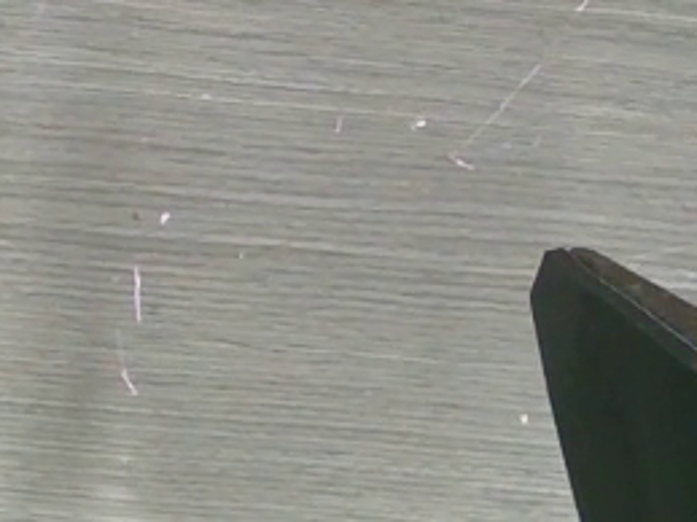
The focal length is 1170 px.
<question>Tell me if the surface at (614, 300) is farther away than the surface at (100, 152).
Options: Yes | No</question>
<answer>No</answer>
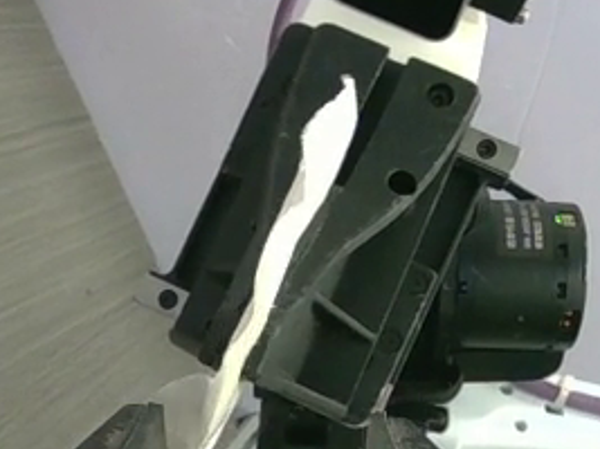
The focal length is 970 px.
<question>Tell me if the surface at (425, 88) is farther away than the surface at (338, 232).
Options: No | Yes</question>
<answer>Yes</answer>
